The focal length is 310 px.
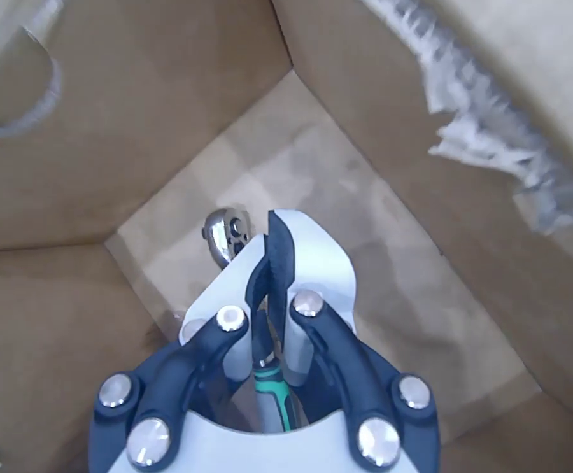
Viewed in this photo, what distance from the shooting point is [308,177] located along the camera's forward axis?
0.759 ft

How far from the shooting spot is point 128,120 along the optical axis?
6.26 inches

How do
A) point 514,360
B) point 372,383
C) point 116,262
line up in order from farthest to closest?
point 116,262
point 514,360
point 372,383

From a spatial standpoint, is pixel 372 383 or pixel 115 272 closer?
pixel 372 383

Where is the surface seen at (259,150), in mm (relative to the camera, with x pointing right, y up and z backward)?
(-22, 64, -236)

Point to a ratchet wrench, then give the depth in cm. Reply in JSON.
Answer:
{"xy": [224, 232], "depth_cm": 20.5}

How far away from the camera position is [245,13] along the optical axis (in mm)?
145

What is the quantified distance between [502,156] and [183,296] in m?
0.242

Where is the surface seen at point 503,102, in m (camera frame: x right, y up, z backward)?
(0.052, 0.031, -0.070)

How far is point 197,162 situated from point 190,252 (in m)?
0.074

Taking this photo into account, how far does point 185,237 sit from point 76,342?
102 mm

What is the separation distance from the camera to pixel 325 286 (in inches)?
3.63

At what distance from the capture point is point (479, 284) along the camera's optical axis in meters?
0.189

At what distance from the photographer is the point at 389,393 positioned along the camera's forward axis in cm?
7.0

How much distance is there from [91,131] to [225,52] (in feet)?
0.268

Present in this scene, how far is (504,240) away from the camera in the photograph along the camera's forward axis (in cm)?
11.7

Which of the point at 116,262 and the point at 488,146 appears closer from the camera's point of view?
the point at 488,146

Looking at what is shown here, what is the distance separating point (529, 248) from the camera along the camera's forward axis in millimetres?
104
